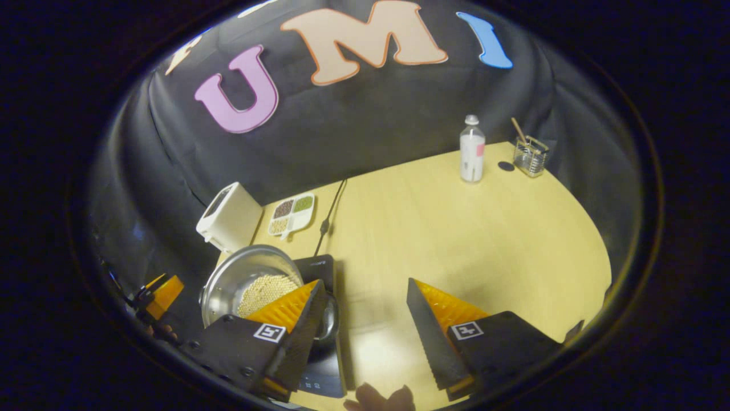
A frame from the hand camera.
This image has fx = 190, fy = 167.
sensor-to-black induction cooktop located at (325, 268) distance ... 12.4 inches
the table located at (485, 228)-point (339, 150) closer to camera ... The table located at (485, 228)
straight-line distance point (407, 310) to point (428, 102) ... 22.7 inches
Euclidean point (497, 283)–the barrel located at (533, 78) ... Barrel not visible
